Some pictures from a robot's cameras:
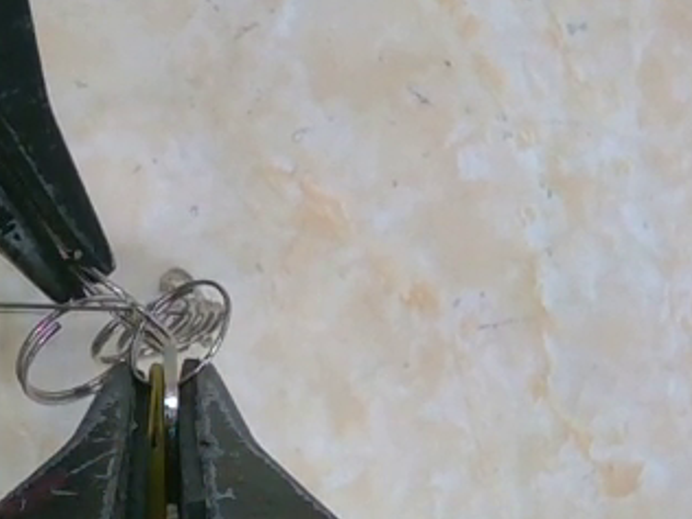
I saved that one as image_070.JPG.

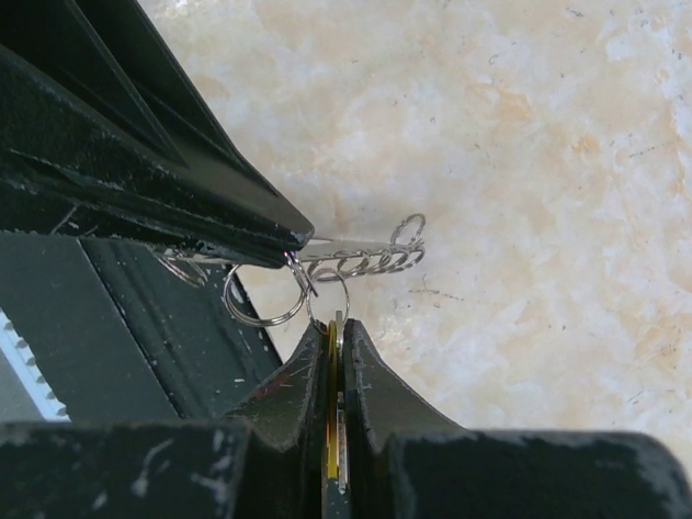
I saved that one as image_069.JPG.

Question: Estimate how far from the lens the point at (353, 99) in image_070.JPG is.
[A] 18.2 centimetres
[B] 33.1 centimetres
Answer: B

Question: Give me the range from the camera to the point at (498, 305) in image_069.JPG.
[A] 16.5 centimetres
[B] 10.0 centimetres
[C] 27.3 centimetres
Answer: C

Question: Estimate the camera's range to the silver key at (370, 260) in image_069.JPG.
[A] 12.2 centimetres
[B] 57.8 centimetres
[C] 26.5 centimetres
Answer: C

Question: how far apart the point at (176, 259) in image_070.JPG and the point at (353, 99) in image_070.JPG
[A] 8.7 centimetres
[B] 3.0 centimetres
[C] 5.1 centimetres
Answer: A

